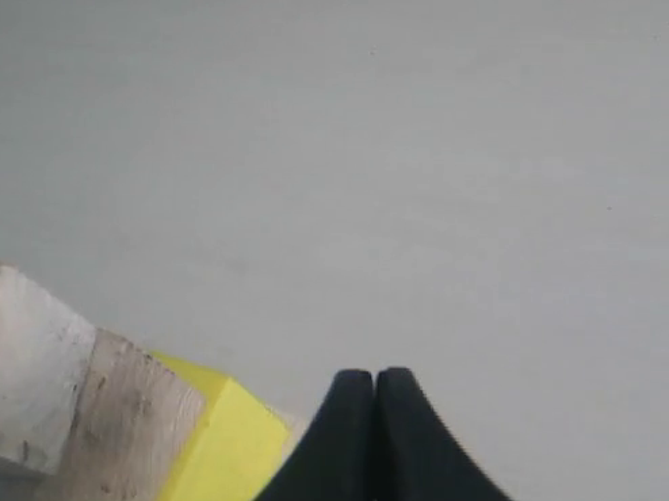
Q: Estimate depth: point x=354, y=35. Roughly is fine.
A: 20 inches.
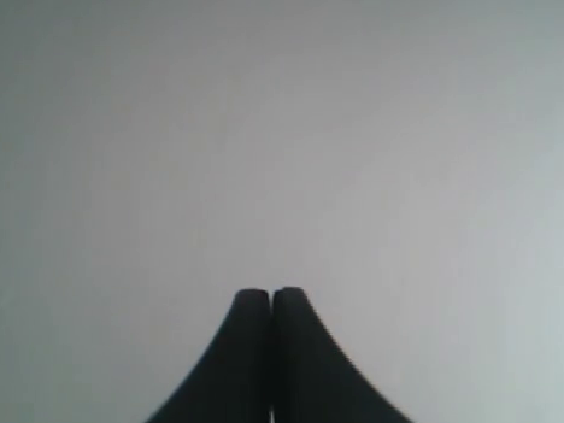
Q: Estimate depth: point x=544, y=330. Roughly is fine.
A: 31 inches.
